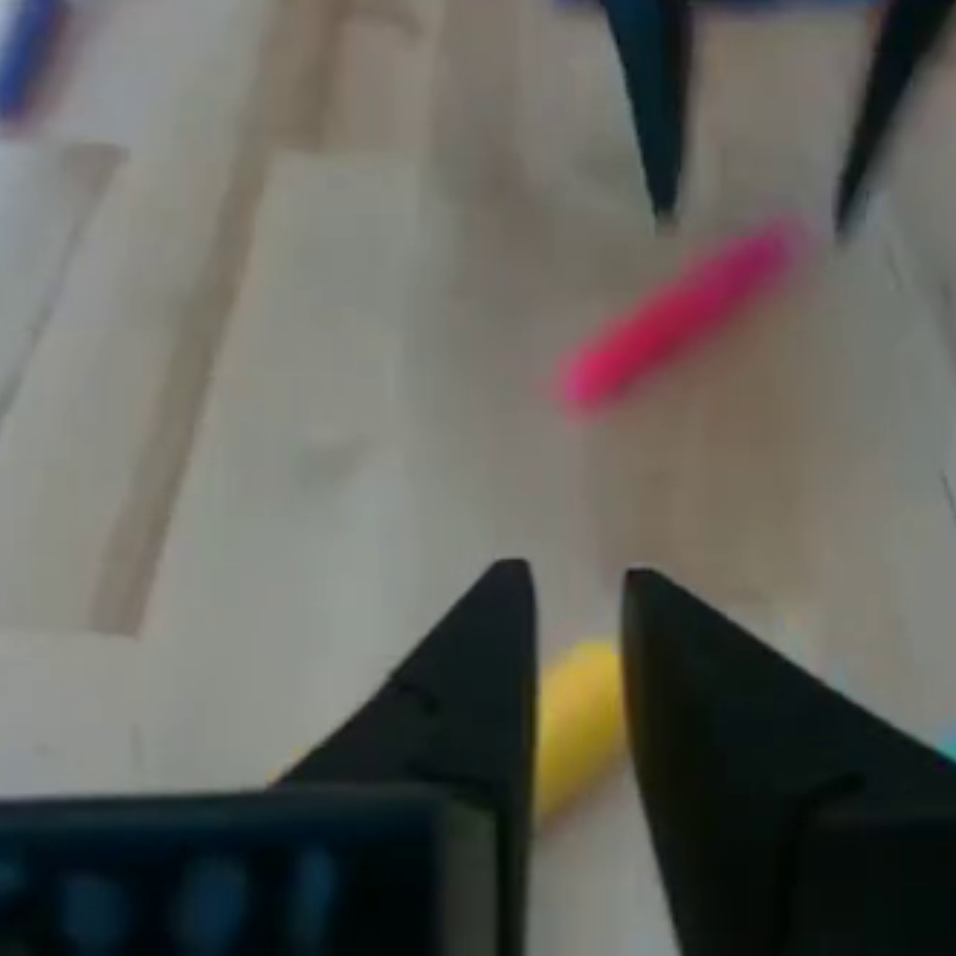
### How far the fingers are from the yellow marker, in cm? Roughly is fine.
About 5cm

